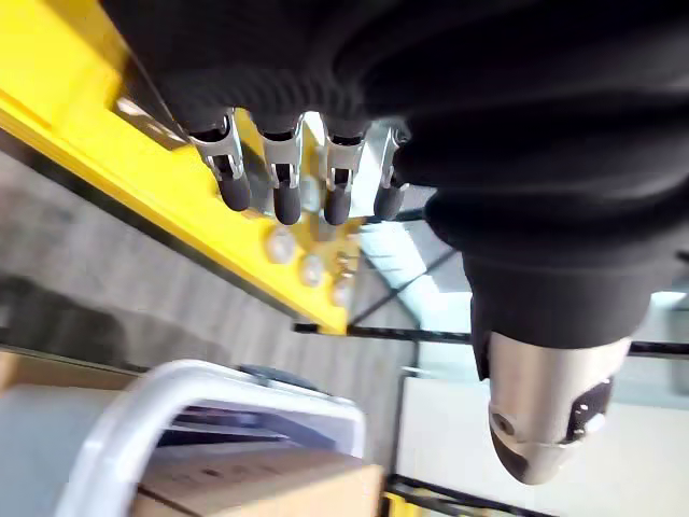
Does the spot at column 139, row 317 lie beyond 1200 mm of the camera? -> no
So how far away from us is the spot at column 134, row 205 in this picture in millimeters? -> 510
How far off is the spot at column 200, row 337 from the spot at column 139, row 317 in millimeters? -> 179
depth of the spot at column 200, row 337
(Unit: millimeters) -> 858
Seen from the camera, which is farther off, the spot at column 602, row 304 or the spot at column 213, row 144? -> spot at column 213, row 144
